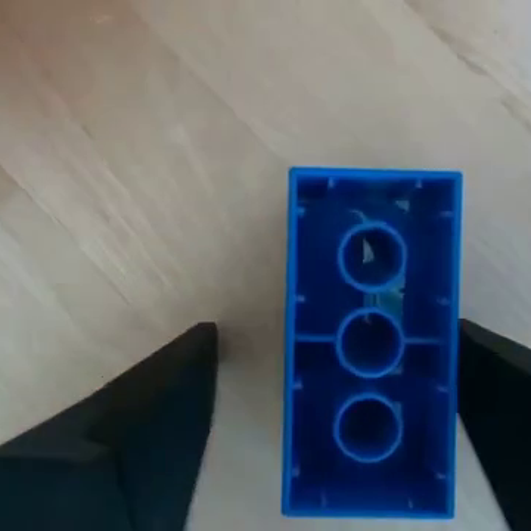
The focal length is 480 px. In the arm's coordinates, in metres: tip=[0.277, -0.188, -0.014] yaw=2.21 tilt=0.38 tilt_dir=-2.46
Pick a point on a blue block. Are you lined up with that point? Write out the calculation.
Blue block: at (372, 280)
Where the gripper would land: (336, 343)
Gap right in the image ≈ 0.004 m
Gap up in the image ≈ 0.014 m
Image right, in the arm's axes = (cos(yaw), sin(yaw)) = (cos(2.21), sin(2.21)) = (-0.597, 0.803)
Image up, in the arm's axes = (-sin(yaw), cos(yaw)) = (-0.803, -0.597)
Move = gap right × image right + gap up × image up = 0.004 × (-0.597, 0.803) + 0.014 × (-0.803, -0.597) = (-0.014, -0.005) m
Goal = tip + move = (0.277, -0.188) + (-0.014, -0.005) = (0.263, -0.193) m
Length of the move = √((-0.014)² + (-0.005)²) = 0.015 m
Lined up (within 0.02 m)? 0.015 < 0.02, so yes
